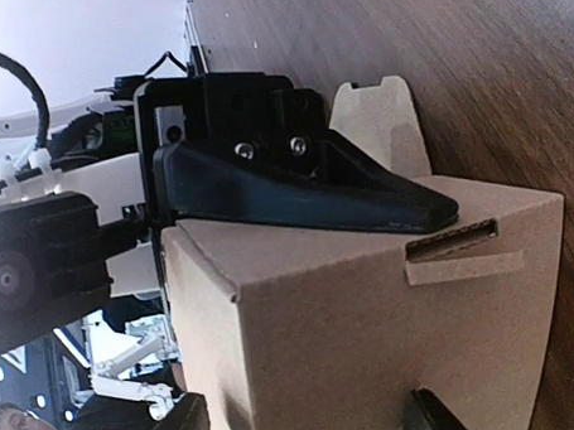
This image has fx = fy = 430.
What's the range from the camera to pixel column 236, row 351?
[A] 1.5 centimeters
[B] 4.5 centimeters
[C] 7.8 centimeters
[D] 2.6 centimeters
C
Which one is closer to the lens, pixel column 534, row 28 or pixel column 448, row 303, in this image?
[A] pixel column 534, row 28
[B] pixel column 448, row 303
B
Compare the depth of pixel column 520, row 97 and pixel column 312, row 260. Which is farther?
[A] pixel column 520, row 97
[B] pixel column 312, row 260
A
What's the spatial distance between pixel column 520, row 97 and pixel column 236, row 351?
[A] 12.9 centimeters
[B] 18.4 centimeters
A
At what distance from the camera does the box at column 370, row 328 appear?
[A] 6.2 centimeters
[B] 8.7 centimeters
B
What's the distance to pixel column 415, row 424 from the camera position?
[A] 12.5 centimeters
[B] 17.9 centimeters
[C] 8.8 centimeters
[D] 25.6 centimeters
C
